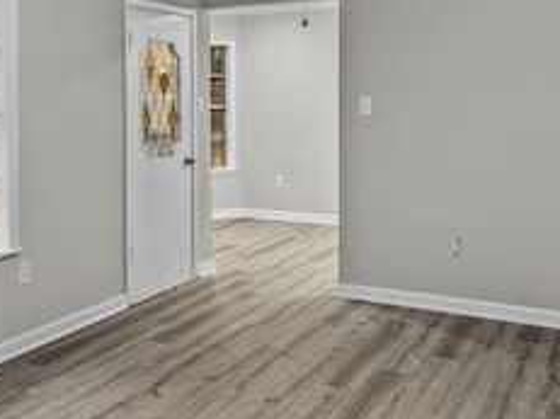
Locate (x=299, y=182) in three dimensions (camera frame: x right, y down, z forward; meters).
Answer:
(0.17, -0.30, 8.26)

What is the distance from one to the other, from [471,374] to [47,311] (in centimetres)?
225

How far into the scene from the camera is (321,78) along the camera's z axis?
8000 mm

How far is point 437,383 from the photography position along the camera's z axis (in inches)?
159

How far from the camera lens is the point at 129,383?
3830 millimetres

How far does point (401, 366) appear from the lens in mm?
4253

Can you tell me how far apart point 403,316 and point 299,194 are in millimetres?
3278

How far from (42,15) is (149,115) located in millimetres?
1306

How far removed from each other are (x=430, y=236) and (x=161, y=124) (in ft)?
6.37

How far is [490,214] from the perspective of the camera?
16.7ft

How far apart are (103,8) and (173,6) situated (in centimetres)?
84

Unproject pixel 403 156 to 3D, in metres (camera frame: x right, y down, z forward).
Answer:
(0.79, -0.37, 5.26)

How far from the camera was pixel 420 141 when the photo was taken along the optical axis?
5201 millimetres

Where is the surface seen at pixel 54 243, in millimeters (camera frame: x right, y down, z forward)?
(-1289, 190, 4375)

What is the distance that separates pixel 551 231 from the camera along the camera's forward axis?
196 inches

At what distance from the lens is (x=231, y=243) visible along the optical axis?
7226 millimetres

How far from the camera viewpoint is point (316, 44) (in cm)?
798
